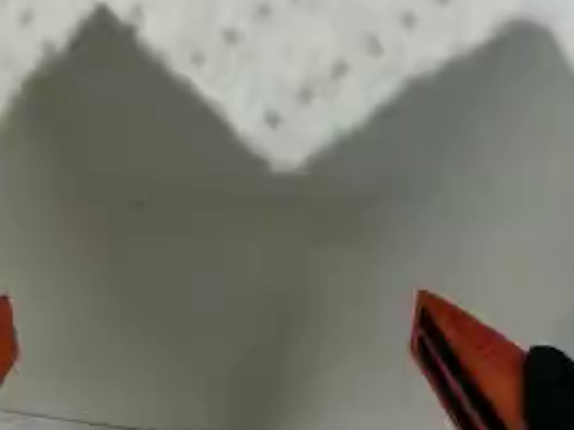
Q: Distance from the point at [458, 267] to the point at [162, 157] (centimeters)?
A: 16.9
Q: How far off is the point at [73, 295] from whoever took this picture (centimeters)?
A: 31.2
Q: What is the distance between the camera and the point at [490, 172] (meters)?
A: 0.260
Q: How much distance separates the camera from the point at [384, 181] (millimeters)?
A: 263
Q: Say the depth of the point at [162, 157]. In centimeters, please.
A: 25.7
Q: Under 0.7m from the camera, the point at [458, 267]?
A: Yes.
